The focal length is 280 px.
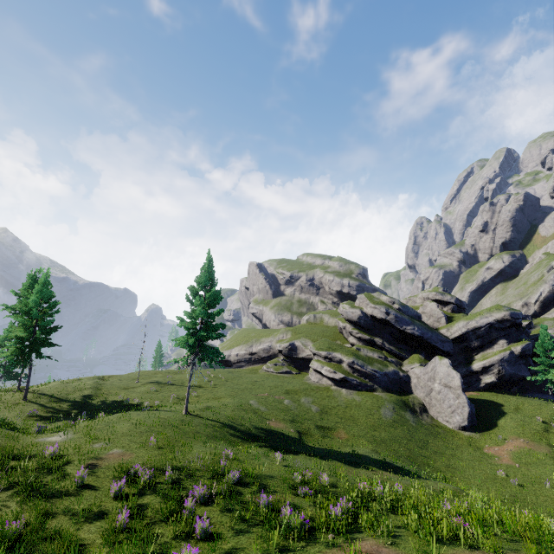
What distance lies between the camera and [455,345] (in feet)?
152

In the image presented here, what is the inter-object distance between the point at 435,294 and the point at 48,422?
60.5 m

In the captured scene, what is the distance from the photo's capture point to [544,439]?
1236 inches

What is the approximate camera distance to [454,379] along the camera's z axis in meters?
37.5

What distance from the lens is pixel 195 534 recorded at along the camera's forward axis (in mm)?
9906

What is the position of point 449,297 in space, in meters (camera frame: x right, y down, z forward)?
(33.72, 3.97, 54.09)

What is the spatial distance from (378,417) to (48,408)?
36.1 metres

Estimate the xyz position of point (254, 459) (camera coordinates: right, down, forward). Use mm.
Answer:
(-1453, 11995, 18234)

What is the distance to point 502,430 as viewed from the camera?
33719mm

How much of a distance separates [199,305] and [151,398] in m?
14.8

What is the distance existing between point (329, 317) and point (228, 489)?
51.3 meters

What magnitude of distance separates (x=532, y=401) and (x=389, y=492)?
3596cm

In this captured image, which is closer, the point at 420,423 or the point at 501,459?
the point at 501,459

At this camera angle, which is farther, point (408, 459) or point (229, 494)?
point (408, 459)

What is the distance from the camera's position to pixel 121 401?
30.8 meters

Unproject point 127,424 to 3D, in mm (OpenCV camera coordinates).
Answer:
(-11042, 10914, 20484)

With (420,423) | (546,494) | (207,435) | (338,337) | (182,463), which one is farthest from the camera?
(338,337)

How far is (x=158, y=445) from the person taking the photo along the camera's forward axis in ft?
58.1

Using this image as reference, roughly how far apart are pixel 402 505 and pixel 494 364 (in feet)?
123

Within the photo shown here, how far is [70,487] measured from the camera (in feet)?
40.9

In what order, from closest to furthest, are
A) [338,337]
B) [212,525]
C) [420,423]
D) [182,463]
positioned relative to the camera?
[212,525], [182,463], [420,423], [338,337]

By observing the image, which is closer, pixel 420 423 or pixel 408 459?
pixel 408 459

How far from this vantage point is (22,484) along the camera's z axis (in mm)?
12648
